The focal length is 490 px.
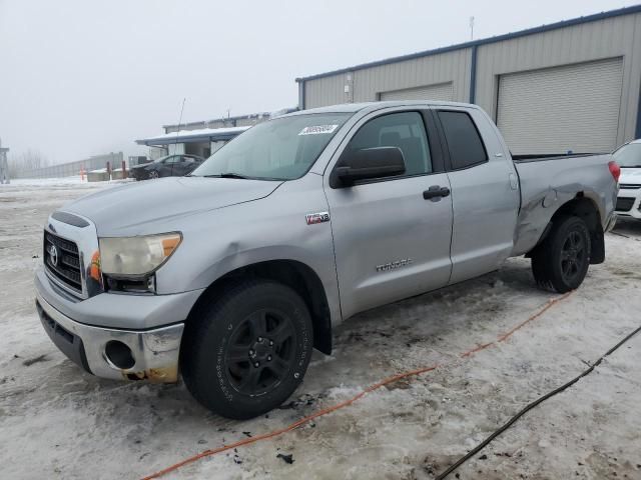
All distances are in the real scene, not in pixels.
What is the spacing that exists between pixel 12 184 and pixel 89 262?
3094 centimetres

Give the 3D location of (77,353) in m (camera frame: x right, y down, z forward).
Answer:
(-1.22, 0.57, 2.47)

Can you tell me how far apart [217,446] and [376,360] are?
1.34 metres

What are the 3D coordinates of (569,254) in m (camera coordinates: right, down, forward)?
(2.47, 0.14, 4.87)

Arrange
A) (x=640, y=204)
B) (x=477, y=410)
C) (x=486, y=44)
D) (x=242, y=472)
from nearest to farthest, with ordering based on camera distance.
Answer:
(x=242, y=472)
(x=477, y=410)
(x=640, y=204)
(x=486, y=44)

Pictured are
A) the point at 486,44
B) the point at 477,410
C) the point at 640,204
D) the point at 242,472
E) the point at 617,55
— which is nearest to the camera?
the point at 242,472

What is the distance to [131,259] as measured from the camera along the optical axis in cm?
239

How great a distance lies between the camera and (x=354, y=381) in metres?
3.18

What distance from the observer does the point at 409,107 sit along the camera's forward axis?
3.72m

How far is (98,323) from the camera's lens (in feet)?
7.76

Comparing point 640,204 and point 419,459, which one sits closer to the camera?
point 419,459

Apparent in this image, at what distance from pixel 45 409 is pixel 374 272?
2154mm

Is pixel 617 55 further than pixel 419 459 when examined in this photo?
Yes

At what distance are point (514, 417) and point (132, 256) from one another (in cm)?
222

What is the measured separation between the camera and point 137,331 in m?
2.31

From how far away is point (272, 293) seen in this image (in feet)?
8.77

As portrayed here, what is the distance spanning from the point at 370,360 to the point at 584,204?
299 centimetres

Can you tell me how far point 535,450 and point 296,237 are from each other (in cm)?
164

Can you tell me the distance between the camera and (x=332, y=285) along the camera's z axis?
9.80 ft

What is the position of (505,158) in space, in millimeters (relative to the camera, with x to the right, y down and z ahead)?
(1594, -704, 4234)

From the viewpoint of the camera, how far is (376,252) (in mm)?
3193

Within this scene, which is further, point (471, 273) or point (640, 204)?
point (640, 204)

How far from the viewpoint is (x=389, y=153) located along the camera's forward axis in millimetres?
2930
